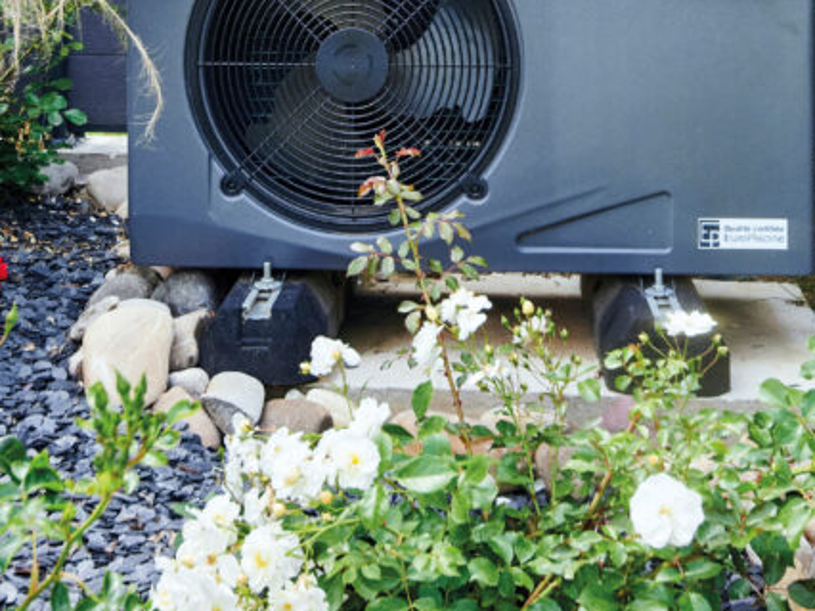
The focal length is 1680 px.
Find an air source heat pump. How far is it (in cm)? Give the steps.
Pixel: (481, 56)
Edges: (148, 45), (808, 62)
Span in pixels = sqrt((808 - 148)**2 + (62 - 45)**2) = 660 px
Real span ~ 90.7 cm
Depth = focal length * real span / span in pixels = 1680 * 90.7 / 660 = 230.9 cm
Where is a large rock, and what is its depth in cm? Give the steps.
Pixel: (129, 347)
Edges: (88, 387), (165, 307)
Span in pixels = sqrt((165 - 88)**2 + (387 - 307)**2) = 111 px
Real span ~ 14.8 cm
Depth = focal length * real span / span in pixels = 1680 * 14.8 / 111 = 224.0 cm
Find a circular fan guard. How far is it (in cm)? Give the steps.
Pixel: (349, 58)
Edges: (196, 115), (506, 0)
Span in pixels = sqrt((506 - 196)**2 + (115 - 0)**2) = 331 px
Real span ~ 46.0 cm
Depth = focal length * real span / span in pixels = 1680 * 46.0 / 331 = 233.5 cm
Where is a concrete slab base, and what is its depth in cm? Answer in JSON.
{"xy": [733, 305], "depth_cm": 261.4}
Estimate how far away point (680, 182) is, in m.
2.304
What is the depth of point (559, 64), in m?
2.301
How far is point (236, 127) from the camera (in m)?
2.370
